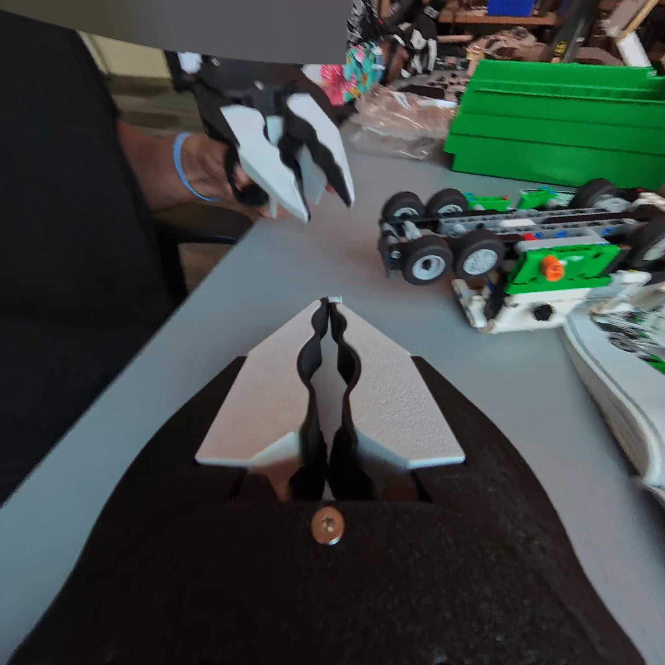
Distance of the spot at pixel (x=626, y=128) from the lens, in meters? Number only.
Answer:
0.336
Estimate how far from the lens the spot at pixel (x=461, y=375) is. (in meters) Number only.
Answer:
0.215
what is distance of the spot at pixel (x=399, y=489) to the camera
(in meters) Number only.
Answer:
0.058
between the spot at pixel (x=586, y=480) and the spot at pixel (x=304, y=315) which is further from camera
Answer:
spot at pixel (x=586, y=480)
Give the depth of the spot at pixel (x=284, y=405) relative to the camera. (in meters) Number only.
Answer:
0.078
